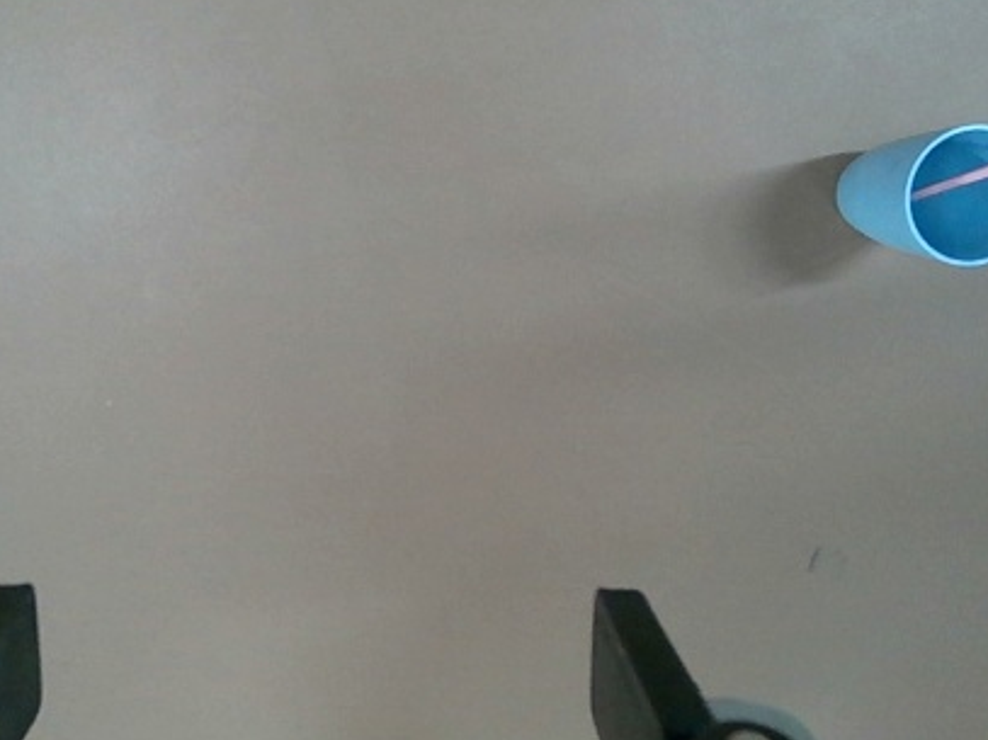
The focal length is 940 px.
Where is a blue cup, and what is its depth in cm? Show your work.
Position in the image: (974, 224)
Opposite edges: (940, 132), (940, 260)
Size in the image = 260 - 132 = 128 px
Actual size ~ 7.9 cm
Distance = focal length * actual size / size in the image = 940 * 7.9 / 128 = 58.0 cm
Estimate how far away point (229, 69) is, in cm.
60.8
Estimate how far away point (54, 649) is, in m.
0.65
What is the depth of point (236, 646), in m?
0.65
